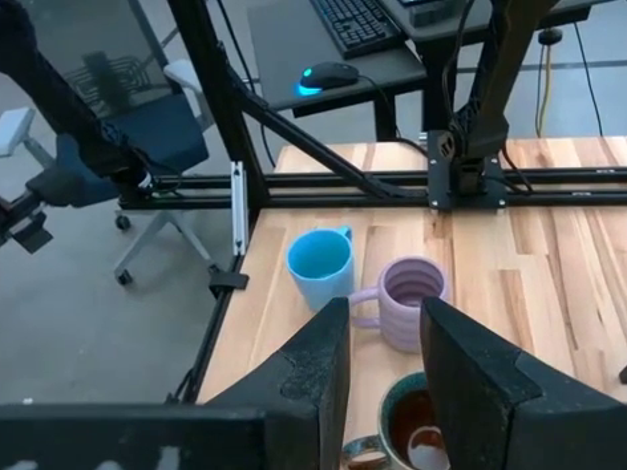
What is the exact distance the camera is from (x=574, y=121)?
6.921ft

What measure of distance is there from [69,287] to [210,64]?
1.652 m

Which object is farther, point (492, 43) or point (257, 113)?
point (257, 113)

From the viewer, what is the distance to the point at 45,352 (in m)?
1.698

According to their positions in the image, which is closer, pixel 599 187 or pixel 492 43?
pixel 492 43

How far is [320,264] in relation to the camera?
2.031 ft

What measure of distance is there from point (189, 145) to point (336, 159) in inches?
38.75

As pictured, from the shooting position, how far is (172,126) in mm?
1650

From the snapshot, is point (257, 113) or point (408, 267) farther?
point (257, 113)

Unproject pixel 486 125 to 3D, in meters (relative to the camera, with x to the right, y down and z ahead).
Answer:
(0.241, -0.153, 0.582)

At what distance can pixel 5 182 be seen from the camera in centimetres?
249.8

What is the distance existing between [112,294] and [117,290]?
0.99 inches

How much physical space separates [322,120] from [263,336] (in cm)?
183.5

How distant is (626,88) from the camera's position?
2224 mm

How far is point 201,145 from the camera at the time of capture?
1.559m

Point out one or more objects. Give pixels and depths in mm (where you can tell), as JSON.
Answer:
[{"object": "blue mug", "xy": [320, 263], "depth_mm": 618}, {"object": "ribbed lilac mug", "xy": [408, 296]}]

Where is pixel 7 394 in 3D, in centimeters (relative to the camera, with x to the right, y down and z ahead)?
(-108.2, 56.9, 160.3)

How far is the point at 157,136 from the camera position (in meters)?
1.614
